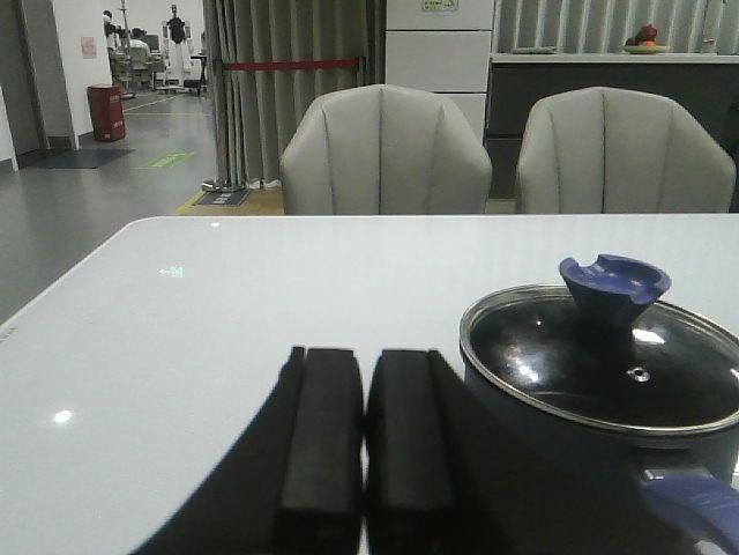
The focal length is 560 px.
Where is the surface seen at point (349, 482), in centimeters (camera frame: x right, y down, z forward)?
(-0.3, 3.2, 7.8)

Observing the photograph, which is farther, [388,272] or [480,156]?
[480,156]

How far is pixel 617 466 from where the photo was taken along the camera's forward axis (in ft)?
0.92

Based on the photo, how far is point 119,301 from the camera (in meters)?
0.61

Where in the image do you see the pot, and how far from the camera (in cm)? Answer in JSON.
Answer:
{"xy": [554, 445], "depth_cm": 29.3}

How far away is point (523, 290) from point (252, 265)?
389 millimetres

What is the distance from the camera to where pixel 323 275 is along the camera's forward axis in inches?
26.81

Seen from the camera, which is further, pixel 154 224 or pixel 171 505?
pixel 154 224

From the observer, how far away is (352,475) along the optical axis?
0.08 m

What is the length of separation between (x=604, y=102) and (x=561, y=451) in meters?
1.23

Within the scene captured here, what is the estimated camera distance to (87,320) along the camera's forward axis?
0.57 metres

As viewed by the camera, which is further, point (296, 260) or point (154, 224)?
point (154, 224)

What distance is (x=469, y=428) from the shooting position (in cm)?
8.6

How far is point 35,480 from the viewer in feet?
1.21

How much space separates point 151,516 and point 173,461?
46 millimetres

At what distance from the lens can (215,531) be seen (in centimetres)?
6.4

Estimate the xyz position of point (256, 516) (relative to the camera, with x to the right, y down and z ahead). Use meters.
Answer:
(-0.014, 0.031, 0.068)

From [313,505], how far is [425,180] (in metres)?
1.29
